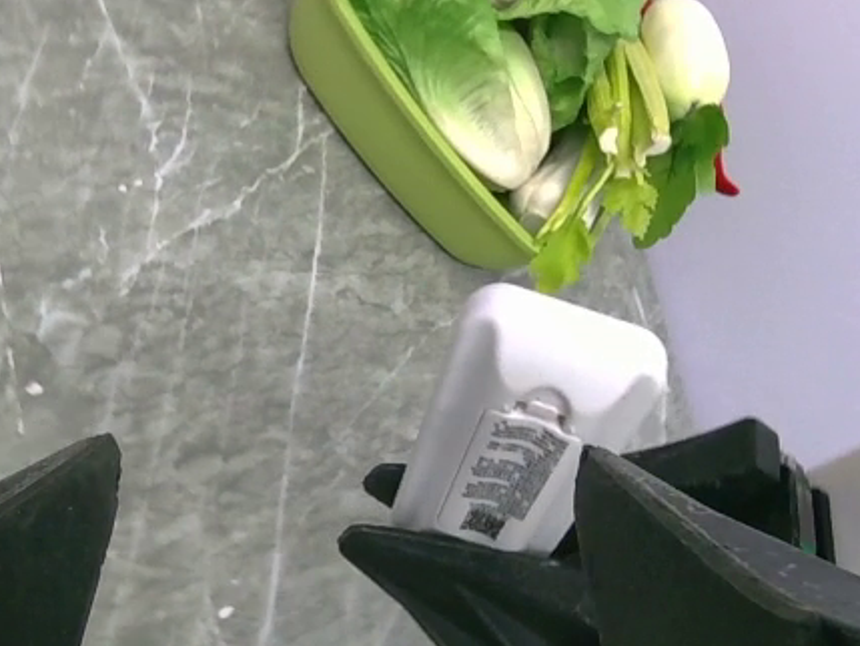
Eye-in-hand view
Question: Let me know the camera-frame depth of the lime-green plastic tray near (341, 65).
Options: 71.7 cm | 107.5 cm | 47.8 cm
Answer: 47.8 cm

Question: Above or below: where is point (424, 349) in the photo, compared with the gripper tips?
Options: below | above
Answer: above

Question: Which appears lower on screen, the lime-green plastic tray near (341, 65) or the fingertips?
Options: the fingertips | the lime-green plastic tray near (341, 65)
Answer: the fingertips

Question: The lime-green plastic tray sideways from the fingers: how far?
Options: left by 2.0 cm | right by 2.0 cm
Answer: left by 2.0 cm

